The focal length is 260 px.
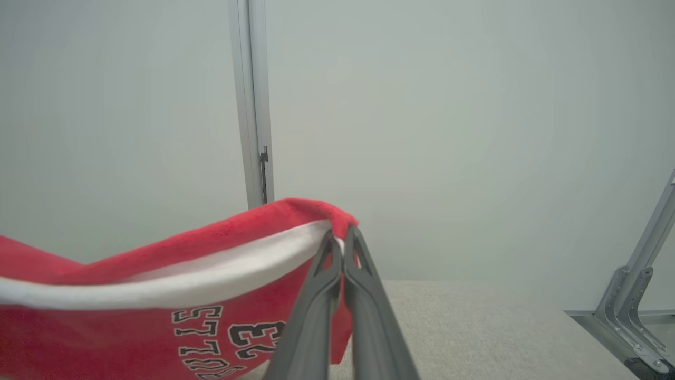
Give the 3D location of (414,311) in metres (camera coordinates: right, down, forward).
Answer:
(0.090, 0.118, 0.306)

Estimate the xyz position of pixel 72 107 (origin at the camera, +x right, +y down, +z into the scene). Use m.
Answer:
(-0.580, -0.225, 0.542)

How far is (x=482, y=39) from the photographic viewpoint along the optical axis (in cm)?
49.0

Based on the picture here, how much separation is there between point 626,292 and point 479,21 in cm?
79.1

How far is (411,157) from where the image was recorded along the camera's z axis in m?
0.576

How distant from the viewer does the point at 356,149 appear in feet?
1.880

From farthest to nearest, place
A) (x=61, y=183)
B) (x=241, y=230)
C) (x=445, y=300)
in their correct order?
1. (x=61, y=183)
2. (x=445, y=300)
3. (x=241, y=230)

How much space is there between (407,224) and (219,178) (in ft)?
1.511

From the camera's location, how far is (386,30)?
0.490m

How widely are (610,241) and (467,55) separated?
60.5cm

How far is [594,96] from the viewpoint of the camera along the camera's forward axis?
20.38 inches

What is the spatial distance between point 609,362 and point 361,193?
1.530 feet

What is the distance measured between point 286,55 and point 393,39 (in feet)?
0.688

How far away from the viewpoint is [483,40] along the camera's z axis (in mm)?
490

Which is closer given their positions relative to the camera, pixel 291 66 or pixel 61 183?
pixel 291 66

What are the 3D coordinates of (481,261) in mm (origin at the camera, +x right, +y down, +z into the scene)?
(371, 130, 670)

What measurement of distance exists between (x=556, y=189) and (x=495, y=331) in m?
0.495

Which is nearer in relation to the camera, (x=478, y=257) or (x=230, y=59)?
(x=230, y=59)

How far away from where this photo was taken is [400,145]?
1.861 feet

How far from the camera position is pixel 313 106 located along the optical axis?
0.543m

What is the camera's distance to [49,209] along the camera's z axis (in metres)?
0.628

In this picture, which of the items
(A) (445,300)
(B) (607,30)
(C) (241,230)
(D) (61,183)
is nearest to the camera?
(C) (241,230)

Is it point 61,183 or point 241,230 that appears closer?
point 241,230
